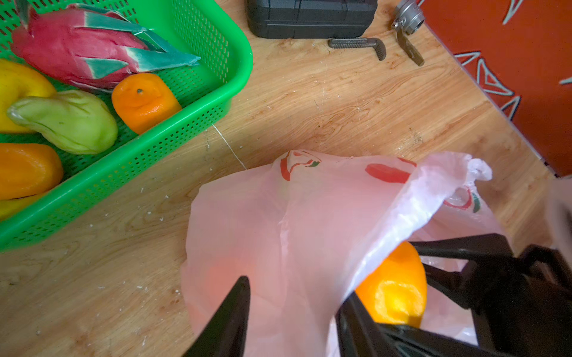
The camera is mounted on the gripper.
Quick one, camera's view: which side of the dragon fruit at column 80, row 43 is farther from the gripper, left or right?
left
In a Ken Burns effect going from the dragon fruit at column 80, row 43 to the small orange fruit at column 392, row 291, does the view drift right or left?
right
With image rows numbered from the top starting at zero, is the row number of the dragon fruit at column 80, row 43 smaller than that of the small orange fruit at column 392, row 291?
yes
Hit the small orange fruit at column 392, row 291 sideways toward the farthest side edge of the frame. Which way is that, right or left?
left
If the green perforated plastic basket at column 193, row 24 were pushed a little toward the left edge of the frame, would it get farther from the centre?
yes
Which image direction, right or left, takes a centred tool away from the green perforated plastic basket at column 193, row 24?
right
